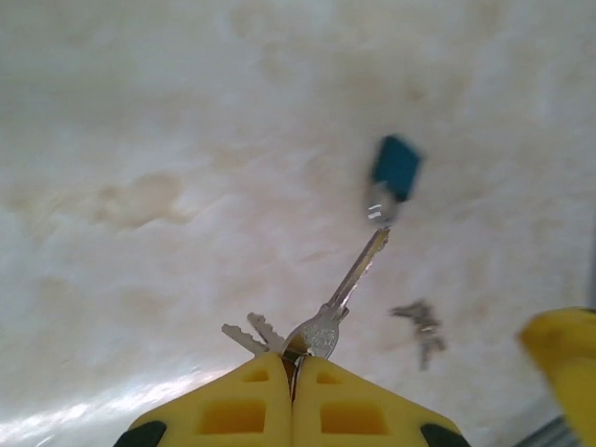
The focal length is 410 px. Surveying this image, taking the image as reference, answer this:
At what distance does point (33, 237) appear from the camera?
17.5 cm

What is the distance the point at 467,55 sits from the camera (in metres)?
0.347

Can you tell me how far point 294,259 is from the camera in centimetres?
26.0

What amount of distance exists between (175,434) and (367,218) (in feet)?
0.810

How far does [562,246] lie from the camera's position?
49.1 cm

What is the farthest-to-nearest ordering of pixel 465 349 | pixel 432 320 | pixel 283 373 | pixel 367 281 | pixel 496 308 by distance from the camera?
1. pixel 496 308
2. pixel 465 349
3. pixel 432 320
4. pixel 367 281
5. pixel 283 373

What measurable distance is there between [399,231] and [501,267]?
16.3 centimetres

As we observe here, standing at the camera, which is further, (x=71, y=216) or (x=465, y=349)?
(x=465, y=349)

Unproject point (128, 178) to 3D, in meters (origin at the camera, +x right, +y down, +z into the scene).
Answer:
(-0.082, -0.022, 0.197)

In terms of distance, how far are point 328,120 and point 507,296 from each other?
0.290 m

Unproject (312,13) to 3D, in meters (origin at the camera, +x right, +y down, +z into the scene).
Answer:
(0.009, -0.128, 0.251)

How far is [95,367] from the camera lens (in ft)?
0.639

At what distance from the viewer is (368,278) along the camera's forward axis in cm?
30.1

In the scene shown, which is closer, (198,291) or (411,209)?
(198,291)

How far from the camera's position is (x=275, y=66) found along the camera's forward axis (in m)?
0.239

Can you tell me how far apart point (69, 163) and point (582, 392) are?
0.710ft

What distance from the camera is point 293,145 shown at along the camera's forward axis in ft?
0.826

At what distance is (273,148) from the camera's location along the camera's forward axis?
0.244m

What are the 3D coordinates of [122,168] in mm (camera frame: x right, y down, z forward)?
(-84, -26, 195)

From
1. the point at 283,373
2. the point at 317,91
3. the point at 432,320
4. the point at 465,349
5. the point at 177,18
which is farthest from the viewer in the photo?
the point at 465,349

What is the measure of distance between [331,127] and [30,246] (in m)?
0.181

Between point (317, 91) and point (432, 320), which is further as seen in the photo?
point (432, 320)

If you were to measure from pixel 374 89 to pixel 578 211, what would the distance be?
0.378m
